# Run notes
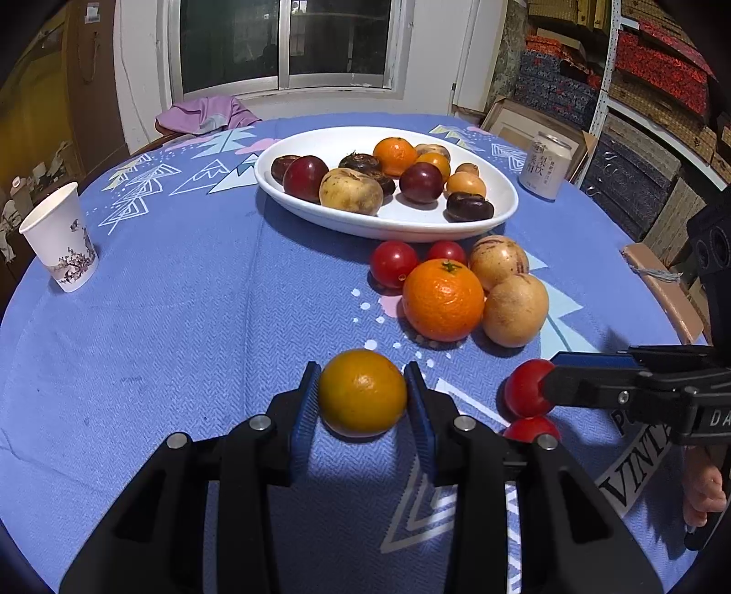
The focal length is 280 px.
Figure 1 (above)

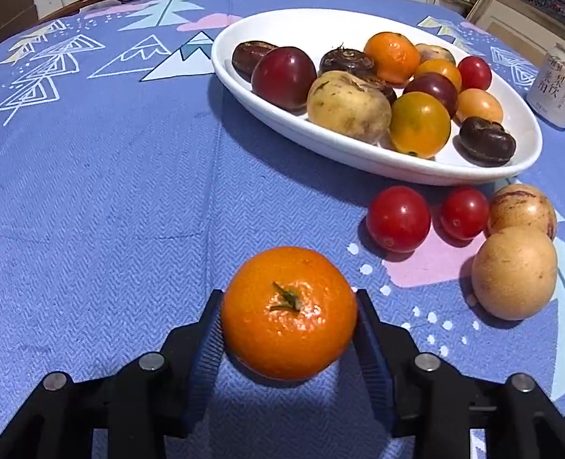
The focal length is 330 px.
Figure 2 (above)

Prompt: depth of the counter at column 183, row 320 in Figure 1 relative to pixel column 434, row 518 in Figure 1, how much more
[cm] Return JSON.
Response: {"estimate_cm": 5.7}

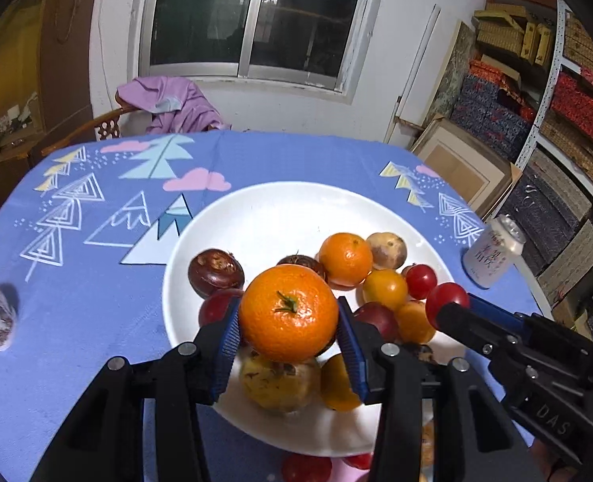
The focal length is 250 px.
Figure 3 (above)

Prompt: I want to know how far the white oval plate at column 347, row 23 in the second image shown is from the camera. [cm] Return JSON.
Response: {"estimate_cm": 28.8}

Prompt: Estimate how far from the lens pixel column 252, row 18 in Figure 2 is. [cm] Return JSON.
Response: {"estimate_cm": 24.5}

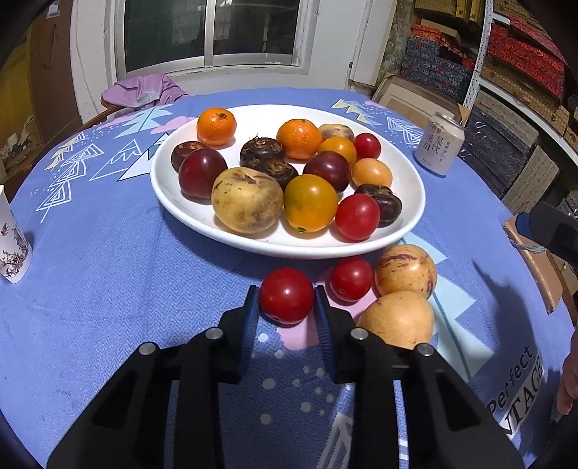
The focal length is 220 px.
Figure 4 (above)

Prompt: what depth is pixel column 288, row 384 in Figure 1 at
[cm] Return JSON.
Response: {"estimate_cm": 13.1}

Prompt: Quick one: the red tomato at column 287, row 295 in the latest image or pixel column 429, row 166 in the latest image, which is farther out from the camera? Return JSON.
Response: {"estimate": "pixel column 429, row 166 in the latest image"}

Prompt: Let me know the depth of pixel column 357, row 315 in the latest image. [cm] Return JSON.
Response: {"estimate_cm": 12.8}

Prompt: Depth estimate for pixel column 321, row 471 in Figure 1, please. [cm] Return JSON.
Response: {"estimate_cm": 10.4}

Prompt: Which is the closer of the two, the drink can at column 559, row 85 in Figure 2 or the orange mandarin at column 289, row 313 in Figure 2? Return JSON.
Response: {"estimate": "orange mandarin"}

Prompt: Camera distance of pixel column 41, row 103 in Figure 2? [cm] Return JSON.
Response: {"estimate_cm": 21.5}

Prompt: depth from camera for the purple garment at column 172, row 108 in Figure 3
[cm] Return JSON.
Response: {"estimate_cm": 70.8}

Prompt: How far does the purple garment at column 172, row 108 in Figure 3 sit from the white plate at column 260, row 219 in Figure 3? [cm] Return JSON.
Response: {"estimate_cm": 77.1}

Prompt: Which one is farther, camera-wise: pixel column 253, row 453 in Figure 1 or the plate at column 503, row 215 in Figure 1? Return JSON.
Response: {"estimate": "plate at column 503, row 215 in Figure 1"}

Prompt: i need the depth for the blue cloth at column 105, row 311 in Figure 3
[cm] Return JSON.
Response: {"estimate_cm": 14.9}

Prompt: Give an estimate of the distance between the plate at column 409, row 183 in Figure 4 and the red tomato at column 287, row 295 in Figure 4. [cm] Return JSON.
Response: {"estimate_cm": 16.7}

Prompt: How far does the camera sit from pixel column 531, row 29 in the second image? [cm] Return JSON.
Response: {"estimate_cm": 84.2}

